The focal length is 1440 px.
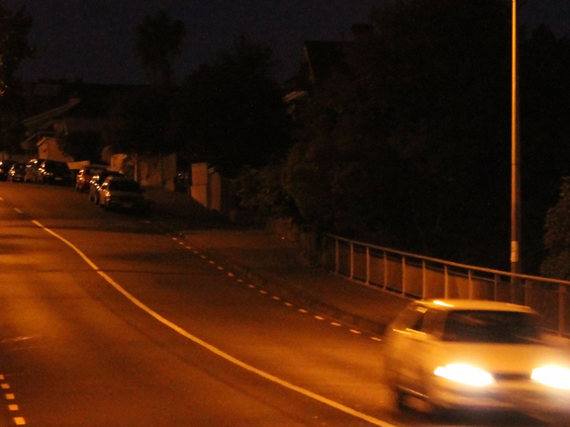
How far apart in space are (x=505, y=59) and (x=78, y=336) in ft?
67.2

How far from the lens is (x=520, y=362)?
17.4 meters

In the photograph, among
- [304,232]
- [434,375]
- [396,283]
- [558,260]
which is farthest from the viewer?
[304,232]

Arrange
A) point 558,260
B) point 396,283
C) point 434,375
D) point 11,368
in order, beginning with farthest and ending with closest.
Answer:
point 396,283 > point 558,260 > point 11,368 > point 434,375

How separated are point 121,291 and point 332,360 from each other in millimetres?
14473

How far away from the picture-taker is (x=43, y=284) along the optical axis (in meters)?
40.1

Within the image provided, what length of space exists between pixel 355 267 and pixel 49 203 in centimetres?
3452

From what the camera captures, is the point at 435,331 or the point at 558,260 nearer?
the point at 435,331

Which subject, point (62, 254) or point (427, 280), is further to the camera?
point (62, 254)

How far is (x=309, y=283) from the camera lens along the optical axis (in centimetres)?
4097

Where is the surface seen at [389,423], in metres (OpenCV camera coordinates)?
(1.26, 2.54, 17.49)

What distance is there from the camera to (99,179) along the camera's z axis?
239 ft

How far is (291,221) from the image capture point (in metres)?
53.5

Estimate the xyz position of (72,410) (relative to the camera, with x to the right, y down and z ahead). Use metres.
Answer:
(-2.72, 2.52, 18.54)

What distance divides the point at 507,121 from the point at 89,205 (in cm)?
3370

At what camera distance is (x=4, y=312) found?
110 feet

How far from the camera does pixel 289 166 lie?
4601cm

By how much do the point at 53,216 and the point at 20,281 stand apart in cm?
2484

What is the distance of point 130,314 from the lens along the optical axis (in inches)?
1311

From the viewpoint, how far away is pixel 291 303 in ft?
121

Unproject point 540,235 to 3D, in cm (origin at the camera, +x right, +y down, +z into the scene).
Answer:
(786, 68, 4414)

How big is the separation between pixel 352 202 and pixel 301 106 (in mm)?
9277

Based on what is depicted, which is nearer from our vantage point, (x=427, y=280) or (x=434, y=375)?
(x=434, y=375)
